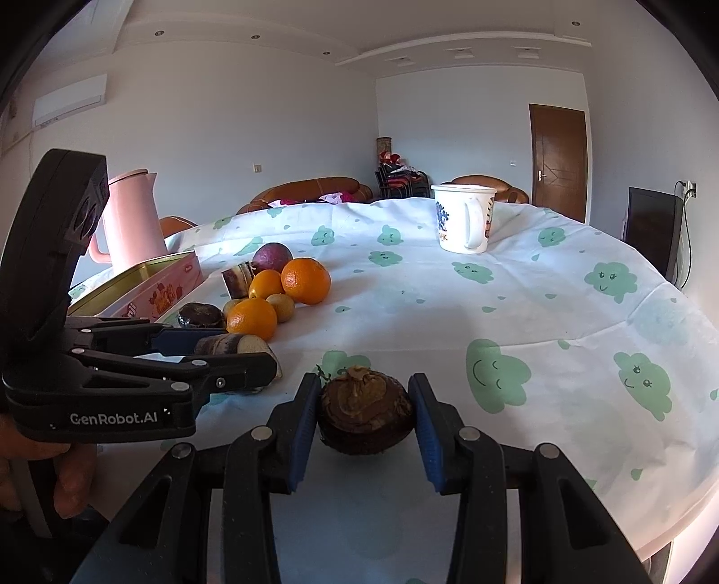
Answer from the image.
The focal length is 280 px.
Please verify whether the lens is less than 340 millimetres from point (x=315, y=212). no
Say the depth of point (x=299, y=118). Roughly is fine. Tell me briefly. Measured from the camera, point (x=299, y=118) is 288 centimetres away.
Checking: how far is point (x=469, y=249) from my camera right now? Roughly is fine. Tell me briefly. Looking through the camera, point (x=469, y=249) is about 37 centimetres away.
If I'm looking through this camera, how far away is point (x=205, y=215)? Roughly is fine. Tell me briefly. In this image, the depth of point (x=205, y=215) is roughly 235 centimetres.
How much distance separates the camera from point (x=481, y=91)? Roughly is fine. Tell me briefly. Seen from the camera, point (x=481, y=91) lies at a depth of 290 centimetres.
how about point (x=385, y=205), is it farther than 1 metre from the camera no
